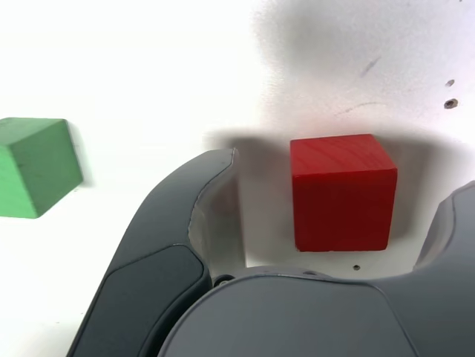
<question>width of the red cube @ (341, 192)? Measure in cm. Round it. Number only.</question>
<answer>4</answer>
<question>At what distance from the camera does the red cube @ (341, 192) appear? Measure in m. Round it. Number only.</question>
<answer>0.11</answer>
